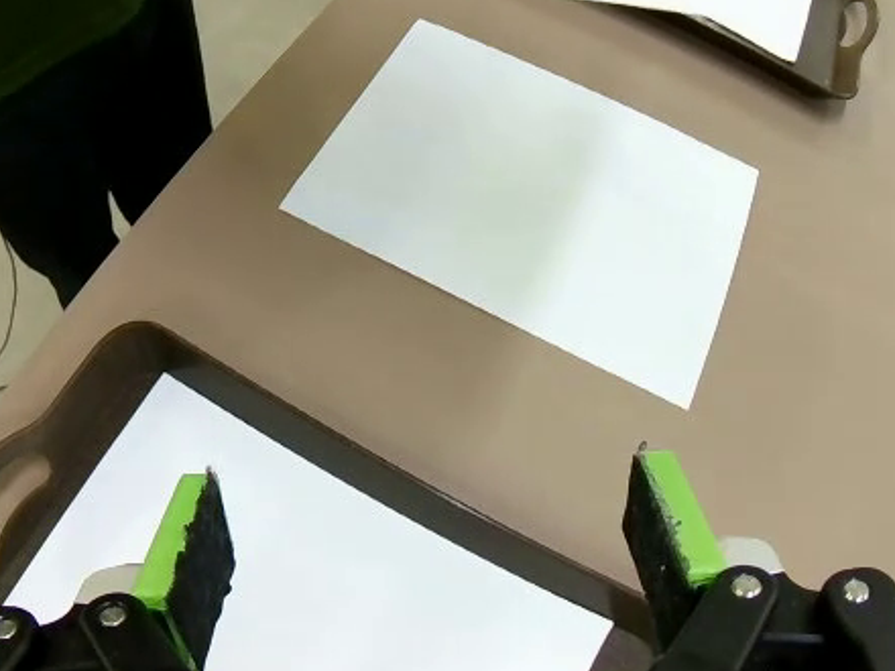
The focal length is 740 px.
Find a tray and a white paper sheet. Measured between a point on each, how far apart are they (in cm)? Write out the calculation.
Tray: at (824, 70), depth ~ 57.8 cm
White paper sheet: at (517, 190), depth ~ 50.1 cm
Gap in the image plane ~ 33.5 cm
Depth gap = 57.8 - 50.1 = 7.7 cm
Total distance = sqrt(gap in the image plane**2 + depth gap**2) = sqrt(33.5**2 + 7.7**2) = 34.4 cm
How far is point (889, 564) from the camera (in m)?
0.381
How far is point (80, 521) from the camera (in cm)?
37.4
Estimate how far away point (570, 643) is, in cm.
35.6
